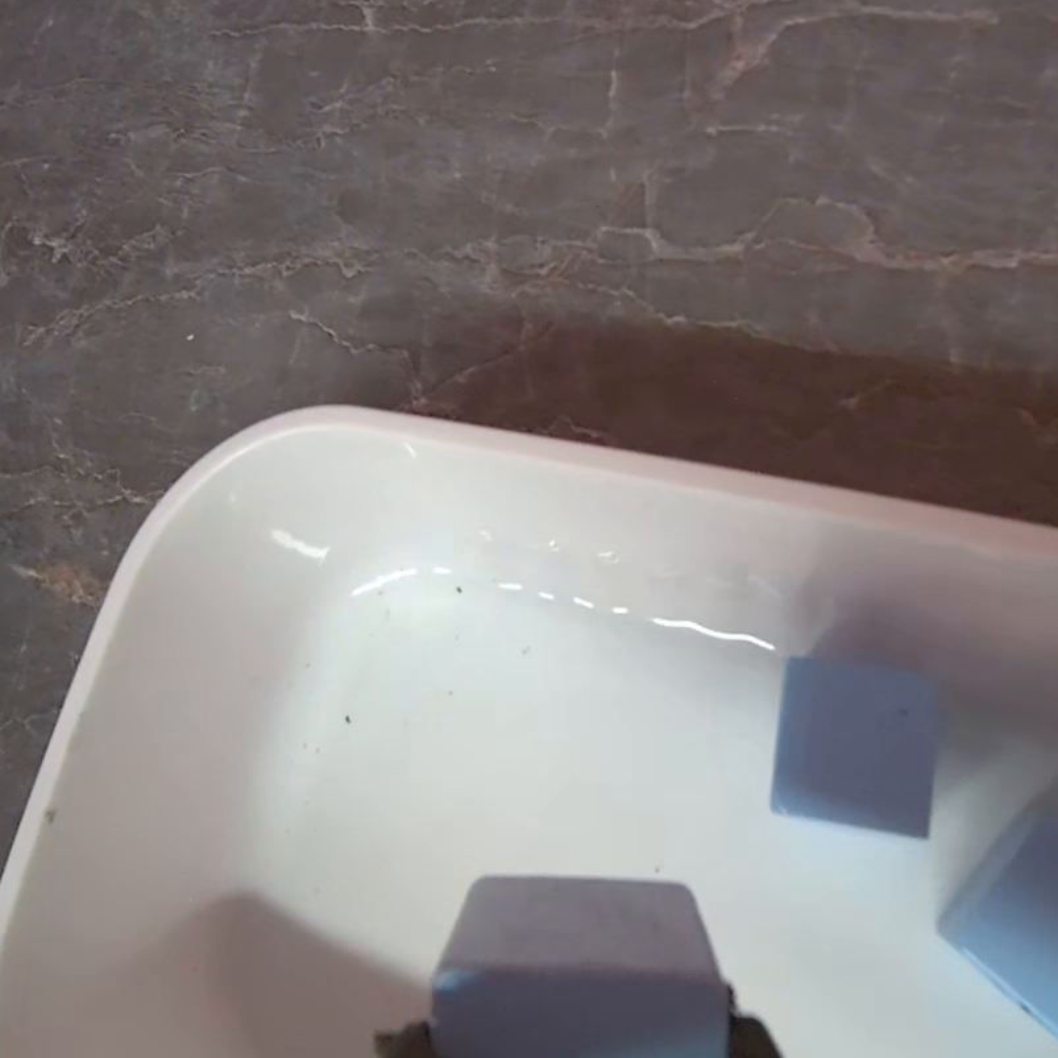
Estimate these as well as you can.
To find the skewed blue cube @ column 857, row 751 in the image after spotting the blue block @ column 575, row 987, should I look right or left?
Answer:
right
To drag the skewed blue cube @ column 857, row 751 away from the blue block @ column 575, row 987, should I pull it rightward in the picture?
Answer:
yes
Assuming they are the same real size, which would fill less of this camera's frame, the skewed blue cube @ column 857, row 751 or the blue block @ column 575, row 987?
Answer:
the skewed blue cube
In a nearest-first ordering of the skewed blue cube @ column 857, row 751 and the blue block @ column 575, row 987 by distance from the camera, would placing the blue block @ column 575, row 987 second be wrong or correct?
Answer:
wrong
